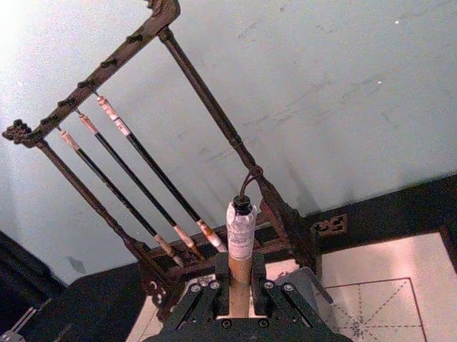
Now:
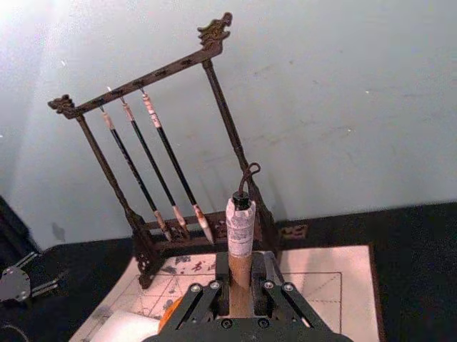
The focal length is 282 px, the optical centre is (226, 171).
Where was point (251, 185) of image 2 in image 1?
[263, 183]
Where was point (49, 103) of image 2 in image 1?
[3, 134]
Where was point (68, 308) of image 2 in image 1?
out of view
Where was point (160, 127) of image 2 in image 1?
[130, 134]
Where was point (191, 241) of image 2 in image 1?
[206, 262]
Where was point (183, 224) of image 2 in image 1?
[191, 245]
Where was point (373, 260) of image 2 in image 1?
[452, 252]
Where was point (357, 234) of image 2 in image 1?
[417, 217]
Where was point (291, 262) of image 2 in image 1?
[336, 270]
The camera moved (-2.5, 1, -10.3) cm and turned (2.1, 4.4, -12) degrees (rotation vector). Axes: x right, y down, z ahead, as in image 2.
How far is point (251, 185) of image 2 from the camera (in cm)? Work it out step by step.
In image 1: (263, 183)
Lens distortion: small
With the camera's turn undone = (263, 183) rotated by (-2.1, -4.4, 12) degrees = (237, 198)
Parallax in x = 237 - 251 = -14 px
Pixels from centre = 237 - 226 = 11 px
Depth = (focal length · move right - pixels from centre · move ahead) / parallax = (282 · (-2.5) - 11 · (-10.3)) / (-14) = (-705 - (-113.3)) / (-14) = -591.7 / (-14) = 42.3 cm
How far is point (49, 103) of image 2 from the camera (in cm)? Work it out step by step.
In image 1: (3, 134)
Lens distortion: small
With the camera's turn undone = (3, 134) rotated by (-2.1, -4.4, 12) degrees = (-20, 92)
Parallax in x = -20 - 49 = -69 px
Pixels from centre = -20 - 226 = -246 px
Depth = (focal length · move right - pixels from centre · move ahead) / parallax = (282 · (-2.5) - (-246) · (-10.3)) / (-69) = (-705 - 2533.8) / (-69) = -3238.8 / (-69) = 46.9 cm
